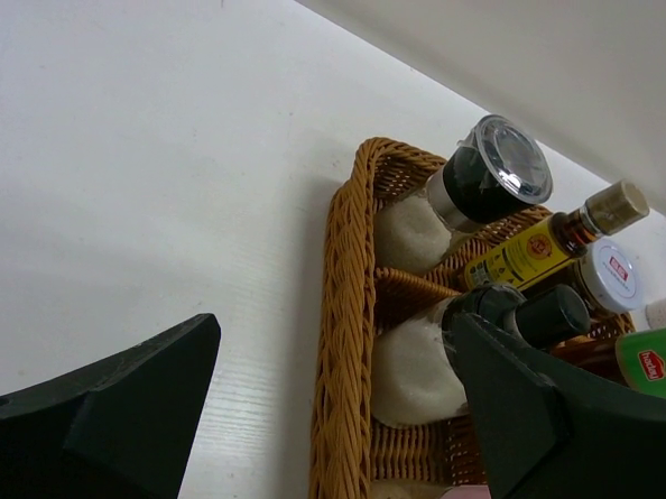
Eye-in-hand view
(1) Is the yellow-labelled bottle positioned to the left or right of the gripper in this frame?
a. right
b. left
Solution: a. right
(2) How far across, left or right, is the silver lid at column 511, row 154 from the jaws?
a. right 4 inches
b. left 4 inches
Solution: a. right 4 inches
(3) Going 1.9 inches along the direction the fingers point: short of the silver-lidded jar at column 497, row 174 still?
a. Yes
b. No
Solution: a. Yes
(4) Determine if the silver-lidded jar at column 497, row 174 is positioned left of the end effector.
a. No
b. Yes
Solution: a. No
(5) gripper pushed 3 inches where it points... still short of the silver lid at column 511, row 154?
a. No
b. Yes
Solution: b. Yes
(6) how far ahead along the gripper direction is the yellow-labelled bottle
a. 3 inches
b. 5 inches
c. 1 inch
Solution: b. 5 inches
